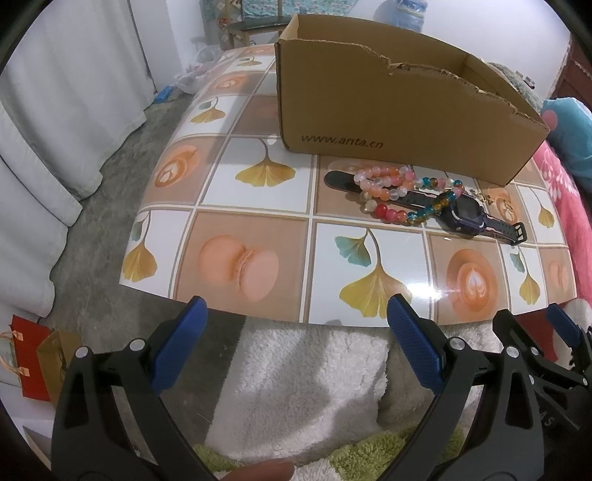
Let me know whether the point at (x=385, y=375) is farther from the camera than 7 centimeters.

Yes.

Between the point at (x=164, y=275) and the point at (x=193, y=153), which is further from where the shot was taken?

The point at (x=193, y=153).

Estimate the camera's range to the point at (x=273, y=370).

14.9 centimeters.

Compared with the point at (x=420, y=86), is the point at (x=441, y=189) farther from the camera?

Yes.

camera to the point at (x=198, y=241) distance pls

16.7 centimeters.

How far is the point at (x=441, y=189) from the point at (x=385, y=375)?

18.1 centimeters.

